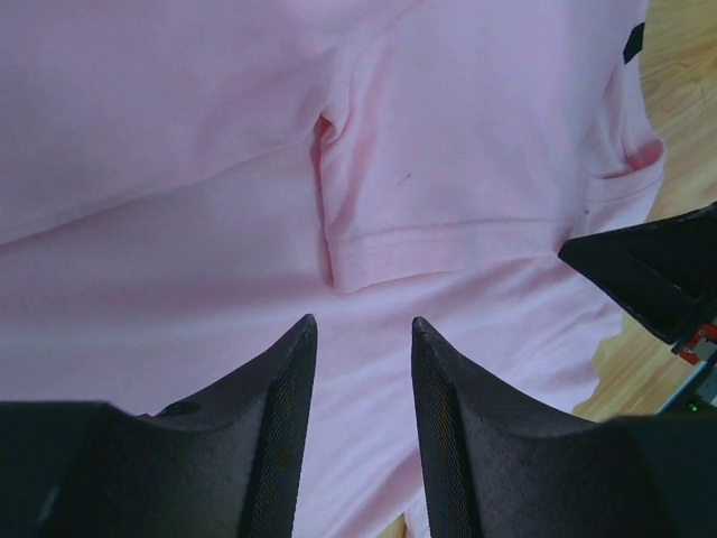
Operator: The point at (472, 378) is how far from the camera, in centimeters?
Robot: The point at (472, 378) appears at a camera distance of 9.4 centimeters.
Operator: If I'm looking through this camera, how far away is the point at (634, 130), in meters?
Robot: In camera coordinates, the point at (634, 130) has a depth of 0.285 meters.
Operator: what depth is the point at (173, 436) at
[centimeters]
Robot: In this image, the depth of the point at (173, 436) is roughly 4.1 centimeters.
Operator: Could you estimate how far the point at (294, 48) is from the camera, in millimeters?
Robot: From the lens, the point at (294, 48) is about 148 millimeters away.
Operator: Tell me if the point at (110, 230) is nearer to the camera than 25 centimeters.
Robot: yes
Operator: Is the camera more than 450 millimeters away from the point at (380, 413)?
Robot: no
